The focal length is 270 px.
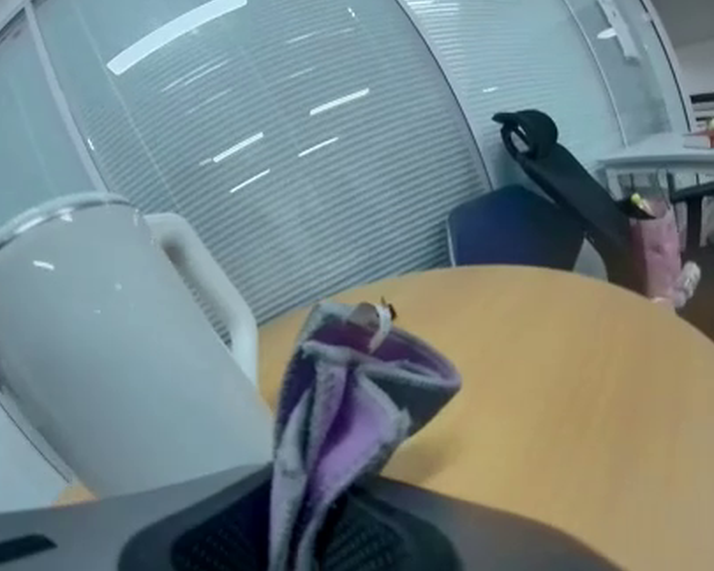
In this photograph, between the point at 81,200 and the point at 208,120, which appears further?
the point at 208,120

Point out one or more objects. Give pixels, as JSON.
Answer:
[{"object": "cloth", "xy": [342, 407]}]

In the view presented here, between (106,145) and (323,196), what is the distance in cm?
67.5

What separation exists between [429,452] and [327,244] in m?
0.66

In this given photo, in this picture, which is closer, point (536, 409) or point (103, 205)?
point (103, 205)

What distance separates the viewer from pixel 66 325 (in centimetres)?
7.1

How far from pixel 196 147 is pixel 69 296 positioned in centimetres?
75.3

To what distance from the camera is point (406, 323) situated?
1.362ft

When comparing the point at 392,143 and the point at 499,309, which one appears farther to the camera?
the point at 392,143

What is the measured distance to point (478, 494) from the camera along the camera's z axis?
0.483 ft

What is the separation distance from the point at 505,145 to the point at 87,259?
1084 millimetres

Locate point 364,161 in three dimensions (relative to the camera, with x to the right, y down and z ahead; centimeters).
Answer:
(2.9, -36.4, 77.2)

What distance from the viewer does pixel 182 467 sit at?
0.10m

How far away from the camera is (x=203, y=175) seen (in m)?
0.65

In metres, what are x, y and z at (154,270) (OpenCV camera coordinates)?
(-0.108, -0.012, 0.118)

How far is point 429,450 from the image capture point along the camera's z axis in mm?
196

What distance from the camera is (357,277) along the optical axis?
32.38 inches

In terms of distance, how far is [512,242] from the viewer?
2.449 feet
